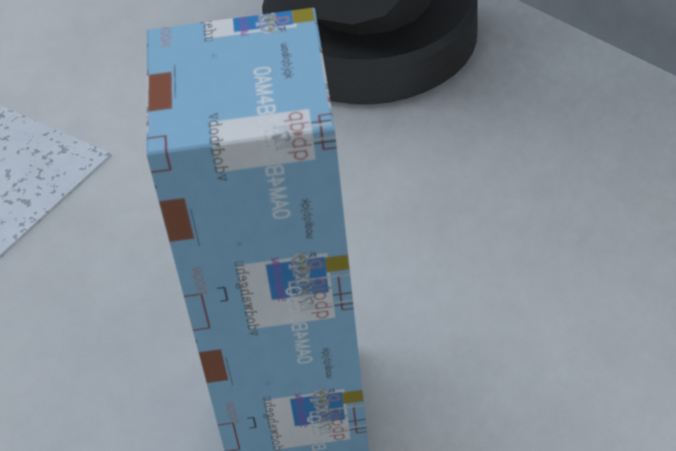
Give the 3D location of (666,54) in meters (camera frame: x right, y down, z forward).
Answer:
(0.215, -0.112, 0.773)

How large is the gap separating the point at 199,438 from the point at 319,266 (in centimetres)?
16.0

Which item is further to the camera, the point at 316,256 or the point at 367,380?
the point at 367,380

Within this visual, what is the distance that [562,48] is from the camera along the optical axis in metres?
0.758

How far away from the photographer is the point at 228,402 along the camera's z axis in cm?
50.5

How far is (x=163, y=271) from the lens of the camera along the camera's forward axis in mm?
649

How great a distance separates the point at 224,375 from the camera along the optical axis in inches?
19.37

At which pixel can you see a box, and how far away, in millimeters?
(258,227), 432 millimeters

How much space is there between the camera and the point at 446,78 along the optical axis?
0.736 m

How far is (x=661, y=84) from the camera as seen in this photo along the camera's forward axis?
2.381ft

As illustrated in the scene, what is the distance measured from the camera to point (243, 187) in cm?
41.7

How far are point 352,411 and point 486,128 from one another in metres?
0.250

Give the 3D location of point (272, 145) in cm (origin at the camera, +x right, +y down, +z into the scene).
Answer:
(-2.2, -2.7, 40.5)

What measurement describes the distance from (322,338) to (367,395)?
108mm

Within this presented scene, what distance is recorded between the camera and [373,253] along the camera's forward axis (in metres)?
0.646

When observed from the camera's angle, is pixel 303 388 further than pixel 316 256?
Yes

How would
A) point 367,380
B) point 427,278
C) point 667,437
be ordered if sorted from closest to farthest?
point 667,437
point 367,380
point 427,278
